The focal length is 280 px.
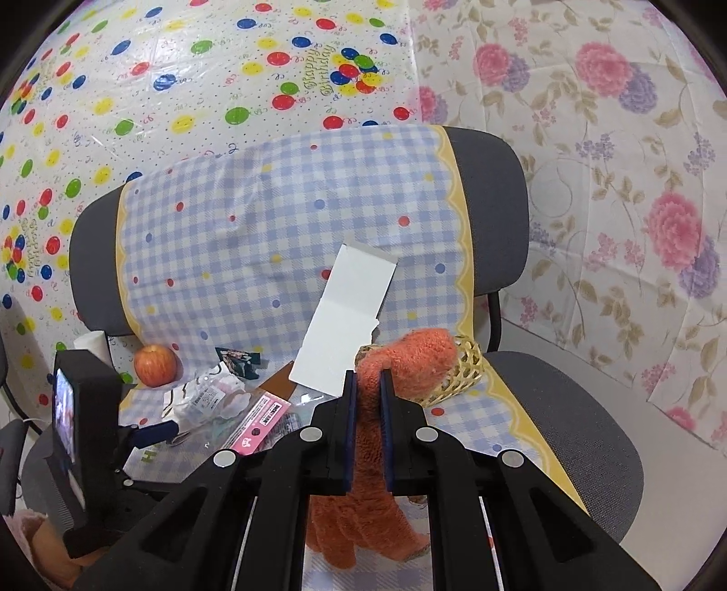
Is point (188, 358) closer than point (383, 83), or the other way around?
point (188, 358)

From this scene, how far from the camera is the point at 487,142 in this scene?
357mm

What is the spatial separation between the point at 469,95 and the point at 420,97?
182mm

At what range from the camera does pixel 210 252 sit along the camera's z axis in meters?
0.349

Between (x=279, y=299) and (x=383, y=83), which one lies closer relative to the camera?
(x=279, y=299)

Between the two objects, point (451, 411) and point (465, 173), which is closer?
point (451, 411)

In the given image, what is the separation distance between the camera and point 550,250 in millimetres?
430

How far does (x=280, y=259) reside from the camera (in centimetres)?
37.2

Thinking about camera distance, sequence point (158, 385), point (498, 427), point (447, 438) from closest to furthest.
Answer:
1. point (447, 438)
2. point (498, 427)
3. point (158, 385)

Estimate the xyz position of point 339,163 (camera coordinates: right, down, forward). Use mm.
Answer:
(-38, -208, 359)

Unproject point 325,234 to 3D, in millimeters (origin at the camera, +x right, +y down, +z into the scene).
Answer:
(-56, -103, 369)

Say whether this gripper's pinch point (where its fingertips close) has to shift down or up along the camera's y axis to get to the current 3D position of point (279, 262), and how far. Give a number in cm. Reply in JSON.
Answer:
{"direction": "up", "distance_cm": 10.2}

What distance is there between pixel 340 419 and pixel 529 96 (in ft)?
1.944

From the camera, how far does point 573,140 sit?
0.307 meters

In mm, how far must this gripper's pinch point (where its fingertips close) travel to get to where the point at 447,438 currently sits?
57

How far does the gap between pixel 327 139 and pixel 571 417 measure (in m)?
0.489

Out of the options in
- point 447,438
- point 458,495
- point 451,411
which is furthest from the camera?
point 451,411

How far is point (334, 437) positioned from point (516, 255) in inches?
15.95

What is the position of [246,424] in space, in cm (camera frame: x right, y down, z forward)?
(-12.1, 11.5, 24.7)

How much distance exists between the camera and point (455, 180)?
0.362 m

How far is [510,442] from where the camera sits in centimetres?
23.4

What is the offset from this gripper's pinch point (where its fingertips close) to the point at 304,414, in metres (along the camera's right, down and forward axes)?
(-0.071, 0.080, 0.164)

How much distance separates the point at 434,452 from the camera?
0.071 metres

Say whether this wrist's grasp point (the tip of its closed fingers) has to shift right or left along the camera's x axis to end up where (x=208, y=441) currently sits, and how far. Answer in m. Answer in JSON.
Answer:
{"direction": "left", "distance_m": 0.173}

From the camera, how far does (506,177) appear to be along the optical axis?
35.9 centimetres

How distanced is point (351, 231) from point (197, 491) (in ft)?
1.164

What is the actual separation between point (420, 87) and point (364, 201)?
527mm
